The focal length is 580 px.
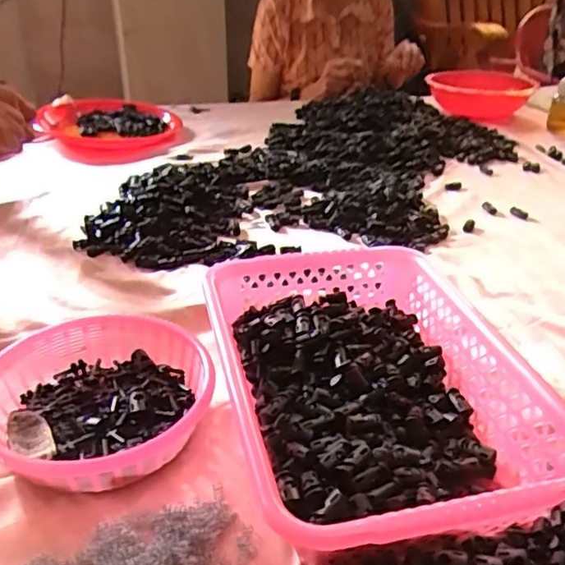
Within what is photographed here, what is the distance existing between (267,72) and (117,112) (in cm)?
52.7

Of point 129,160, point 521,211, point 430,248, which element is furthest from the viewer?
point 129,160

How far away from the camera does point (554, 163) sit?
41.19 inches

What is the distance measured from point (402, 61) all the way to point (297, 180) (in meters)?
0.614

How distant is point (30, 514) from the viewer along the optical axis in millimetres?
383

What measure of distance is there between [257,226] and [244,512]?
1.527 feet

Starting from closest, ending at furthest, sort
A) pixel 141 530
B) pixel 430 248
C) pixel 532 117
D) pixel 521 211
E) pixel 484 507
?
pixel 484 507
pixel 141 530
pixel 430 248
pixel 521 211
pixel 532 117

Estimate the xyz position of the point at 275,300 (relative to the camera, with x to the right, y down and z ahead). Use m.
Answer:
(-0.007, 0.017, 0.556)

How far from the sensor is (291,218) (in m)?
0.795

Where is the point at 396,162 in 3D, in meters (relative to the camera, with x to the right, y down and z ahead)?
(0.190, -0.201, 0.967)

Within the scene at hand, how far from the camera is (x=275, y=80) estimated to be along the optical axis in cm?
155.8

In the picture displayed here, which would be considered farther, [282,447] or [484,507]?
[282,447]

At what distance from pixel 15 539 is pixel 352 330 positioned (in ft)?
0.957

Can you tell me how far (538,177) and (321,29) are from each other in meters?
0.741

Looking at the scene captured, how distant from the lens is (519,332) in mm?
575

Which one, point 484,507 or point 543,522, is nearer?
point 484,507

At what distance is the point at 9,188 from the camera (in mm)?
983

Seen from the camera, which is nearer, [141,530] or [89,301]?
[141,530]

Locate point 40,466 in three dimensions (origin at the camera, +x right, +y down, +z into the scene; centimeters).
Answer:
(-15.1, 11.5, 36.1)

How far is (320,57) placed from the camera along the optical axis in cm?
153.0

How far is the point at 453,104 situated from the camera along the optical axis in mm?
1290

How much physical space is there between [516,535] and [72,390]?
347 millimetres

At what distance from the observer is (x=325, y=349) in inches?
18.86
